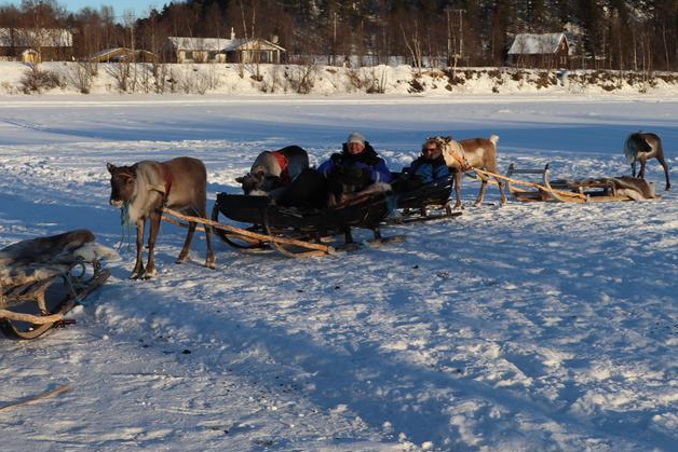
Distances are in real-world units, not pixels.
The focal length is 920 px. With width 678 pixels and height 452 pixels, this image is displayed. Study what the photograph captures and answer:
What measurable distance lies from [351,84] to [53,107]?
20780mm

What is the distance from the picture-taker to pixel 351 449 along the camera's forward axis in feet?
16.1

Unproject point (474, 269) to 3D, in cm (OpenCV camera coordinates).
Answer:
(126, 40, 898)

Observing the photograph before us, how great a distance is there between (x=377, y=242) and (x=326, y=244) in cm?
81

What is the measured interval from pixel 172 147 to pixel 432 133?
8.37 meters

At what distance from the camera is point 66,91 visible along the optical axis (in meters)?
46.0

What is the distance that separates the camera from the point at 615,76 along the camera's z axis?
6131 centimetres

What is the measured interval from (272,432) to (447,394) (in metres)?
1.13

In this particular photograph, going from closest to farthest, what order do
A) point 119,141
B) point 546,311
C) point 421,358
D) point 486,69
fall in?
point 421,358
point 546,311
point 119,141
point 486,69

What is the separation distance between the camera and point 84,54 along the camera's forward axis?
62.5 metres

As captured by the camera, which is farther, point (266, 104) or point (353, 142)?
point (266, 104)

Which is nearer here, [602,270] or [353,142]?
[602,270]

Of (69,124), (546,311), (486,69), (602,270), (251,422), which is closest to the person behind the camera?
(251,422)

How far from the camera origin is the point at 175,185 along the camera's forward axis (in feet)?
28.6

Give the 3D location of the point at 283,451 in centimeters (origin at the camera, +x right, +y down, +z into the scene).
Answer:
(-29, 116, 480)

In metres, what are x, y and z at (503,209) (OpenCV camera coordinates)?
(2.15, -0.23, 12.56)

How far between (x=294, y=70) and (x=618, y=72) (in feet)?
77.9

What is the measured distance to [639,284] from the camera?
326 inches

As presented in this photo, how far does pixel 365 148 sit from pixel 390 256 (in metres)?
1.52

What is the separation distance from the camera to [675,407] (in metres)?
5.44

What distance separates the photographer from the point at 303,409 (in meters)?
5.46

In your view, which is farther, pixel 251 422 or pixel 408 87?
pixel 408 87

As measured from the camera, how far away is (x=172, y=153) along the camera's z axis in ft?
65.3
